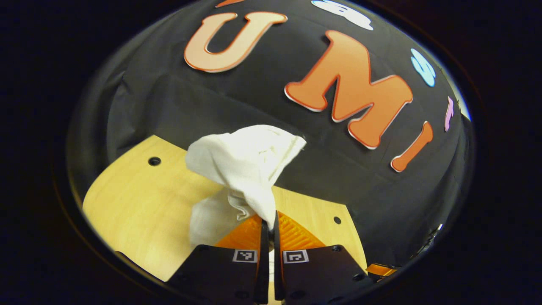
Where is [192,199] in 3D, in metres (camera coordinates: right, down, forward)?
(-0.244, 0.155, 0.350)

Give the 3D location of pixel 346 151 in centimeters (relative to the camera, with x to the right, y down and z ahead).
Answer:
(26.6, -1.5, 42.3)

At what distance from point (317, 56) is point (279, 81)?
0.450ft

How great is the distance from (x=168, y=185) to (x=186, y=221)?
15.2cm

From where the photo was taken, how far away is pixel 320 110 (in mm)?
348

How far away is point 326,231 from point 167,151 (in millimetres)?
833

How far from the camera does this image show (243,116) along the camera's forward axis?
0.387m

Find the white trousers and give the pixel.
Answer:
(247, 163)

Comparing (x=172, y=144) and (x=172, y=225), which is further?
(x=172, y=144)

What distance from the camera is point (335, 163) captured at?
459 mm

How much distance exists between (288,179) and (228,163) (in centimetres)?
46.7

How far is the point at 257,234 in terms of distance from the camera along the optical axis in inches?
3.39

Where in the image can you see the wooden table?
(135, 199)

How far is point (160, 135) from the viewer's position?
477 millimetres

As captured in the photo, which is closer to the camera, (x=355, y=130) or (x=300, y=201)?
(x=355, y=130)

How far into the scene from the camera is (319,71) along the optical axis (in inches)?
10.86

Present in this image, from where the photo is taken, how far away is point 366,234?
505 millimetres

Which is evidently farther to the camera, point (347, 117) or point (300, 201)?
point (300, 201)

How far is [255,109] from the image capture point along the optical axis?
36.5 cm
